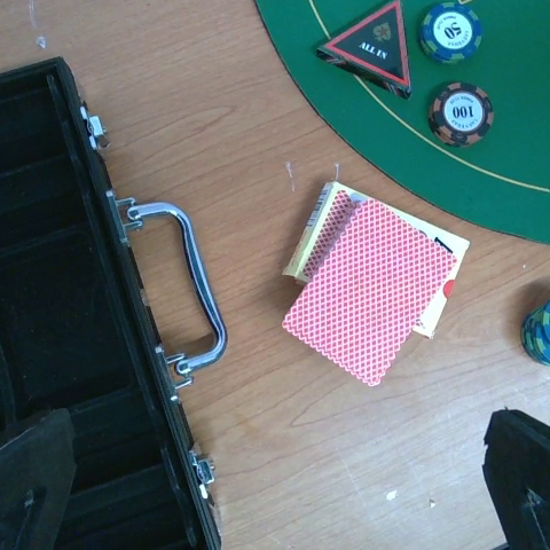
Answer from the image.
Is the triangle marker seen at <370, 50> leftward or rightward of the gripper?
right
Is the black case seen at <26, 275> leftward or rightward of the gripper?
left
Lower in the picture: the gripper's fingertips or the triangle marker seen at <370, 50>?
the gripper's fingertips
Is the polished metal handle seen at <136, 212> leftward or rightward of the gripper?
left
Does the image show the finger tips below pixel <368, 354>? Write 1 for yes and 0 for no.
1
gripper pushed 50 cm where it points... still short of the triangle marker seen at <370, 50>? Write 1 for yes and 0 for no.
0
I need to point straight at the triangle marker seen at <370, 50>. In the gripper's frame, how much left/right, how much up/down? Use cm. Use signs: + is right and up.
5.9, 8.3
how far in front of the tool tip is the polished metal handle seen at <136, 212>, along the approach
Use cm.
18.1
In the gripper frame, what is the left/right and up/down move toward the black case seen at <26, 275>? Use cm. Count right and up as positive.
-15.4, -4.2
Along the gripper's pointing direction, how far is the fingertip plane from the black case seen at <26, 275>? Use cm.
17.3
